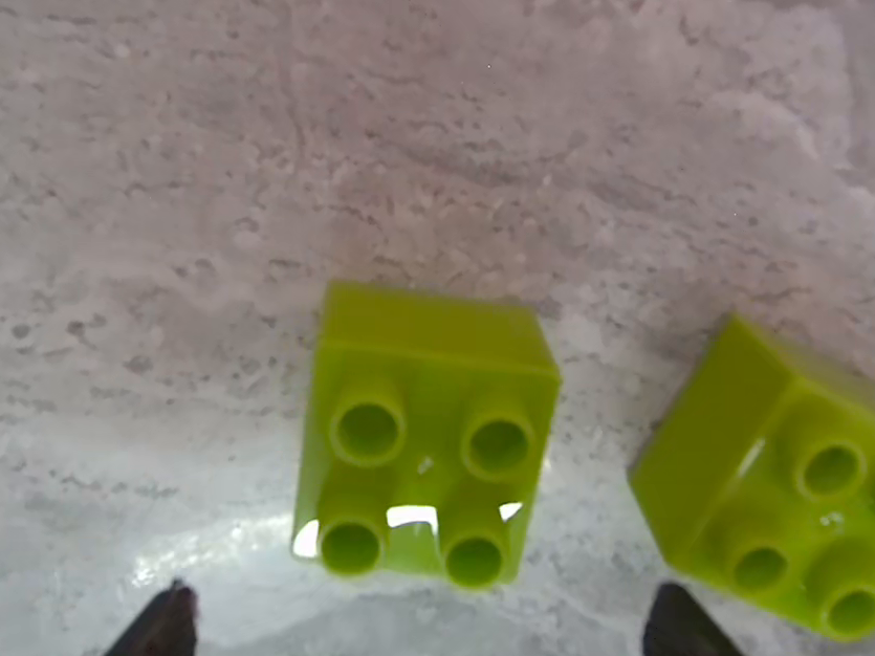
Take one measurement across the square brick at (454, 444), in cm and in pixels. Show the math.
True size ≈ 3.1 cm
Endpoints: (304, 423), (545, 457)
Apparent size = sqrt((545 - 304)^2 + (457 - 423)^2) = 243 px
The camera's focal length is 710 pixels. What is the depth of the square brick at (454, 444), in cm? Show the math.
Distance from the camera = focal length * true size / apparent size = 710 * 3.1 / 243 = 9.1 cm
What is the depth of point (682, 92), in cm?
9.9
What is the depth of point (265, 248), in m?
0.10
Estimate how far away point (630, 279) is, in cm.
10.8
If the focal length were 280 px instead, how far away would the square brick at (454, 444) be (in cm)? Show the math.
Distance from the camera = focal length * true size / apparent size = 280 * 3.1 / 243 = 3.6 cm
